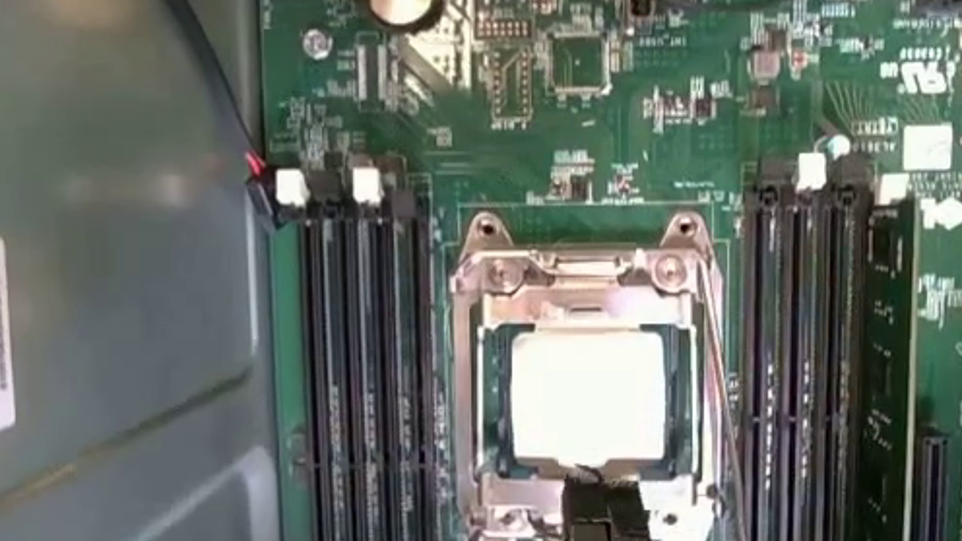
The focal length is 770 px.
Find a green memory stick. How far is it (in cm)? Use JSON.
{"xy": [887, 373], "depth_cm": 19.6}
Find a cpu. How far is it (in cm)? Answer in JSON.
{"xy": [588, 398], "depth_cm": 21.2}
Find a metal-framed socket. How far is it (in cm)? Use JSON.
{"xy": [580, 260], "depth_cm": 21.0}
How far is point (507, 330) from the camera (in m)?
0.213
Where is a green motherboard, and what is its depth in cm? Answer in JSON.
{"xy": [545, 28], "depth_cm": 21.1}
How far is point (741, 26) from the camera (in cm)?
20.9
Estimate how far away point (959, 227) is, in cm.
21.2
